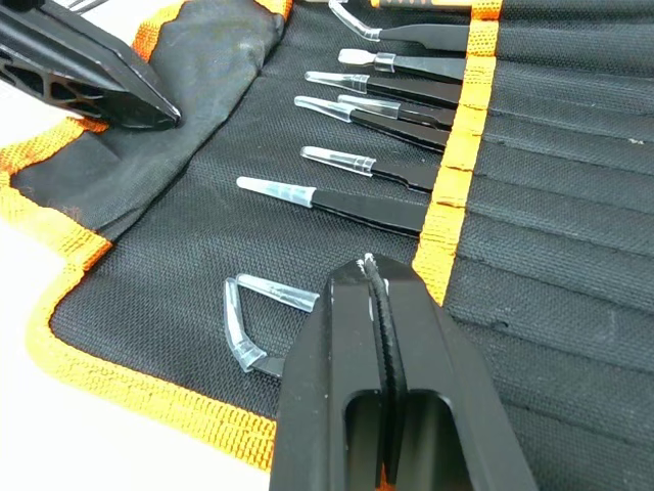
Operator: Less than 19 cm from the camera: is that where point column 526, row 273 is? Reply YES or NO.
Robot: YES
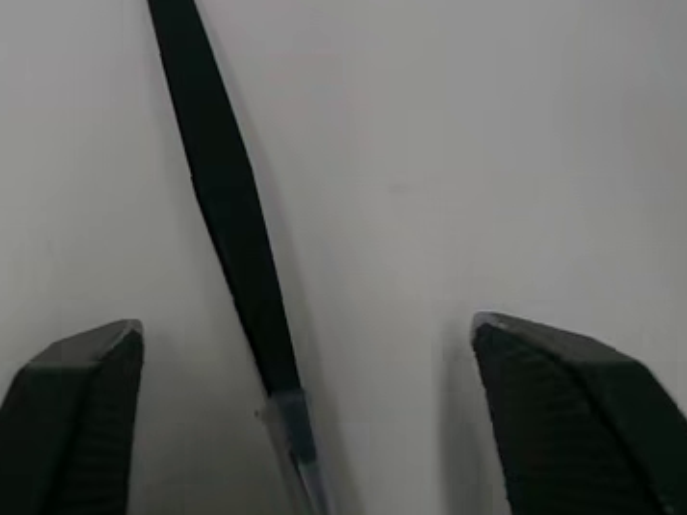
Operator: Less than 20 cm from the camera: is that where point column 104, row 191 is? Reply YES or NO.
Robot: YES
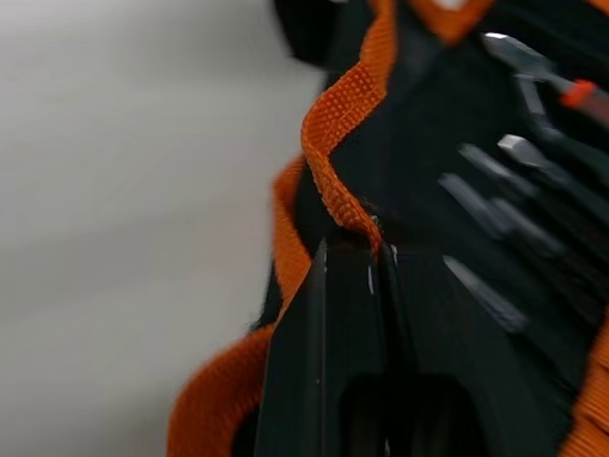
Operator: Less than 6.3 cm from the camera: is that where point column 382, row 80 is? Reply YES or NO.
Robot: NO
